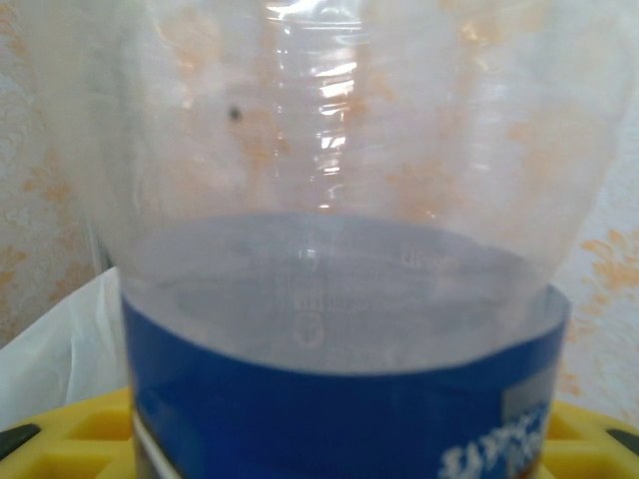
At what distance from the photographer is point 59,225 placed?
367 millimetres

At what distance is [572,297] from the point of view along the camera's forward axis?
28.6 centimetres

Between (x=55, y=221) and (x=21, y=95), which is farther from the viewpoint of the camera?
(x=55, y=221)

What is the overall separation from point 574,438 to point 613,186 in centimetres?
24.6

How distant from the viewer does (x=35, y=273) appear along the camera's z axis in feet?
1.186

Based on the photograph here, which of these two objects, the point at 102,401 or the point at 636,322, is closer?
the point at 102,401

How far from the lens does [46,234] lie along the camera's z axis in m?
0.358

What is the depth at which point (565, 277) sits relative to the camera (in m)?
0.282

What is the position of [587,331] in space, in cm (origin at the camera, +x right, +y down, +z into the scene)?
(20.6, 6.9, 29.4)

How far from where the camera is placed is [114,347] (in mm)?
292

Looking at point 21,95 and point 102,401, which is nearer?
point 102,401

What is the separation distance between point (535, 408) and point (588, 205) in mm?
239

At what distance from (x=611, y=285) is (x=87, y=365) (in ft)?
1.223

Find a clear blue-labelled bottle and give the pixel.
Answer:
(329, 399)

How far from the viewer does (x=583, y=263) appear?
0.273 metres

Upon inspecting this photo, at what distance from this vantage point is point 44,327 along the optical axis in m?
0.254

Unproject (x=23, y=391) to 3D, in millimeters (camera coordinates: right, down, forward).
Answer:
(-175, 91, 234)

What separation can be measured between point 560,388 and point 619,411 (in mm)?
44
